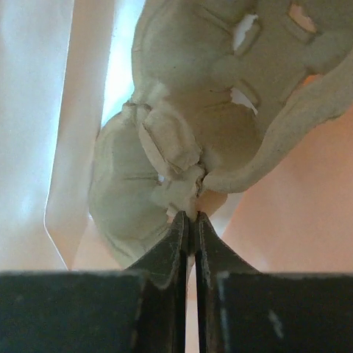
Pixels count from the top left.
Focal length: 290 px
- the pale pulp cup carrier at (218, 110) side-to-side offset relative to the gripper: 0.014 metres right
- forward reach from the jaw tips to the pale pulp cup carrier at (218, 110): 0.042 metres
